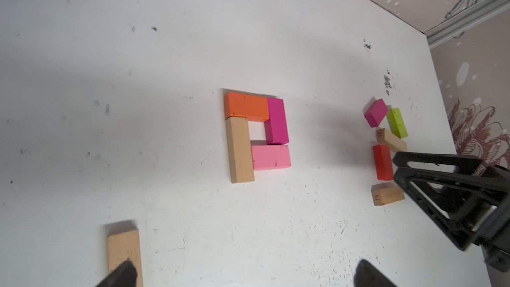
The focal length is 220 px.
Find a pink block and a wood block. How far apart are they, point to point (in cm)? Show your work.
Pink block: at (276, 133), depth: about 30.2 cm
Wood block: at (239, 144), depth: about 27.1 cm
Gap across the image: about 5.2 cm
Depth gap = 30.2 - 27.1 = 3.1 cm
Straight-line distance = sqrt(gap across the image^2 + depth gap^2) = sqrt(5.2^2 + 3.1^2) = 6.1 cm
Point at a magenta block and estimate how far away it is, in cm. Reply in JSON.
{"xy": [378, 109], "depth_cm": 44.2}
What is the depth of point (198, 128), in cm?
26.5
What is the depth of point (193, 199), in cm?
24.4
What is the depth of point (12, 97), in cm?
19.0
